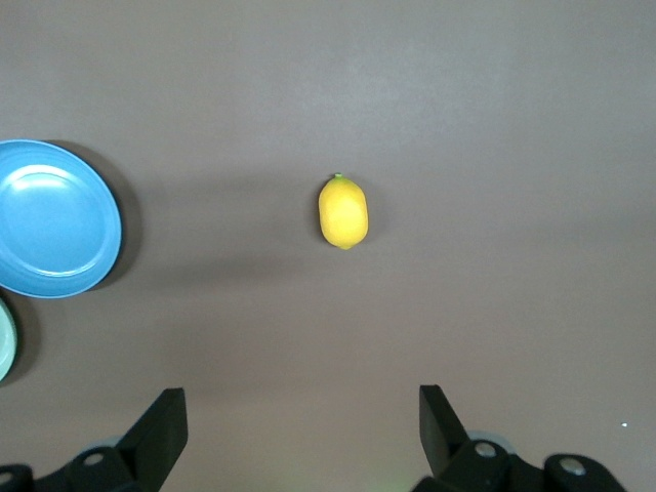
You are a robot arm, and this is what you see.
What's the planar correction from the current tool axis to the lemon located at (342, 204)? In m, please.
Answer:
The gripper should go 0.028 metres to the right and 0.075 metres up.
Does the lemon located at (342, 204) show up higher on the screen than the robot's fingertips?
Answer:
Yes.
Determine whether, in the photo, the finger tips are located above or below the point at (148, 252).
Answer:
In the photo, the finger tips are below the point at (148, 252).
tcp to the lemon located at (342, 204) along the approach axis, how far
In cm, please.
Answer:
Estimated 30.9 centimetres.
